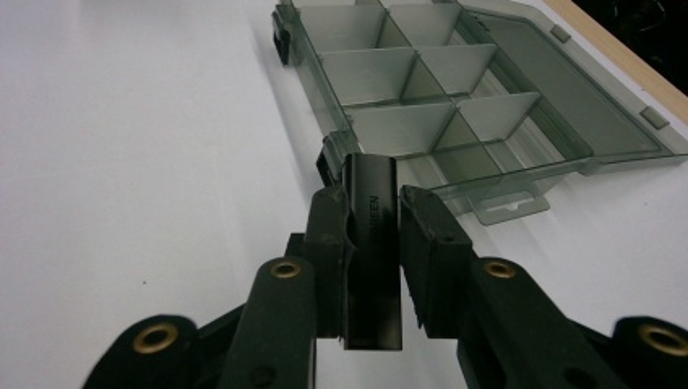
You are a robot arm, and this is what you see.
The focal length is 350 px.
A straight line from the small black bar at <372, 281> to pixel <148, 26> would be 26 centimeters long.
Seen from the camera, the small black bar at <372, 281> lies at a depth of 8 centimeters.
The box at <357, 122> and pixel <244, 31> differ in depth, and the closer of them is the box at <357, 122>.
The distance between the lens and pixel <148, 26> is 25 centimeters.
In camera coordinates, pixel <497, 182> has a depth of 17 centimeters.
